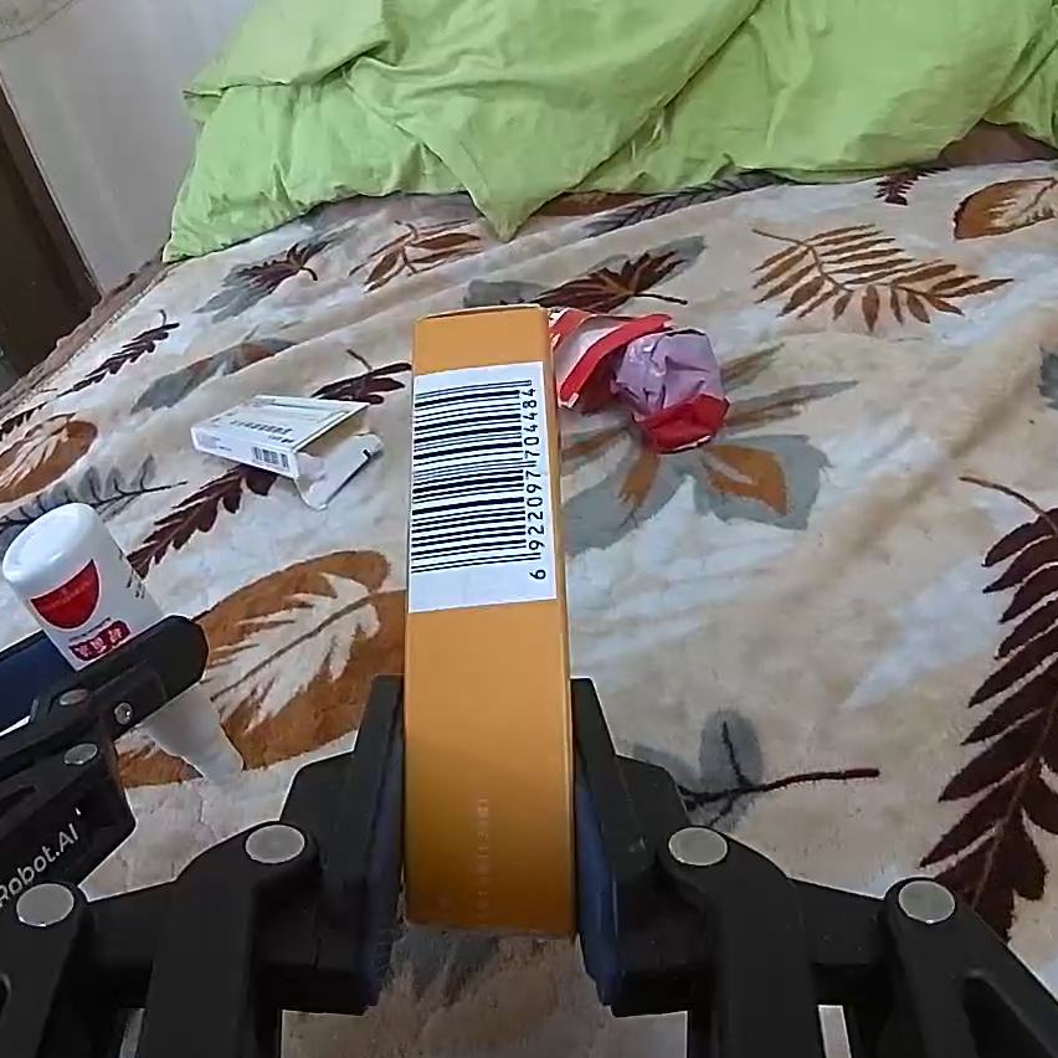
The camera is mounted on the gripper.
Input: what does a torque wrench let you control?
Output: how tightly a bolt is fastened
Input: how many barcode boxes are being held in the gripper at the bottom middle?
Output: just one
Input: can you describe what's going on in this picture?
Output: a black gripper is holding a narrow orange box with a barcode label above a bed with a leaf-patterned blanket. a small white carton with an open flap and a crumpled red and purple packet lie on the blanket, and another gripper at the left is by a white bottle. there's rumpled green fabric at the back.
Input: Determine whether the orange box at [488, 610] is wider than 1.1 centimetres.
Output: yes
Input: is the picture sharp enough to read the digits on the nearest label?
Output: yes, they're clear
